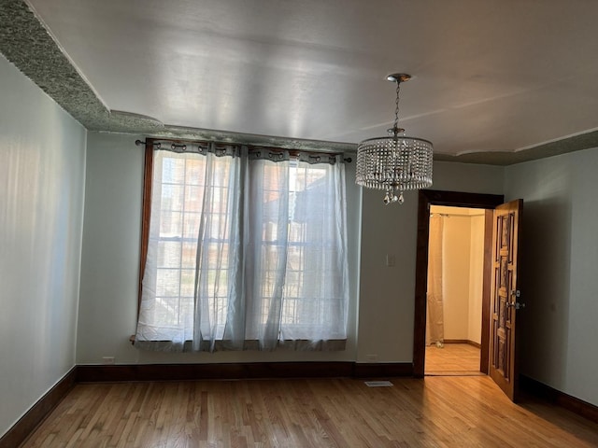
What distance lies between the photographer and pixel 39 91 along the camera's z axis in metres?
3.00

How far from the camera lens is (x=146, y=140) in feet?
14.2

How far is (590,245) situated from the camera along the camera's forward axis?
3.97 metres

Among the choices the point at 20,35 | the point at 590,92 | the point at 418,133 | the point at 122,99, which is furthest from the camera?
the point at 418,133

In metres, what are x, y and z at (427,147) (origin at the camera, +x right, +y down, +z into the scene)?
(0.76, -0.46, 2.66)

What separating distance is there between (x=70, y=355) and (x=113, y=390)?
50 centimetres

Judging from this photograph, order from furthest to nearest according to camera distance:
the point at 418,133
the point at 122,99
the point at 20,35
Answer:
1. the point at 418,133
2. the point at 122,99
3. the point at 20,35

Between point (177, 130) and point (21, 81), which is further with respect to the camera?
point (177, 130)

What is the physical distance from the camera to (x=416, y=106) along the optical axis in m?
3.04

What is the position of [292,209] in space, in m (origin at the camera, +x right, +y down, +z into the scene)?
(-0.06, -0.15, 4.58)

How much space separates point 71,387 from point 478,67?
4113 mm

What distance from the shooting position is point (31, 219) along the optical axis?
3014 millimetres

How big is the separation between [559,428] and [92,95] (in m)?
4.35

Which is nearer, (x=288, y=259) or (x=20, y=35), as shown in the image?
(x=20, y=35)

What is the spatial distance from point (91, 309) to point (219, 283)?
1.22m

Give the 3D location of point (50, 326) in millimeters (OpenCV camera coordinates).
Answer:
(-1926, 794, 3488)

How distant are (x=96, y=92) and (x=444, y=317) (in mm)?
5698

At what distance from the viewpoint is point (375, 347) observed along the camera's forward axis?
15.6 ft

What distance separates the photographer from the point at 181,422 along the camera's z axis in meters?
3.42

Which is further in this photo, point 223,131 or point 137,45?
point 223,131

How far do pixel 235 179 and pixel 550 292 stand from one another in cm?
329

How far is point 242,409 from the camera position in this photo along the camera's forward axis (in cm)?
372

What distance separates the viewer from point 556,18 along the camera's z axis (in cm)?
180
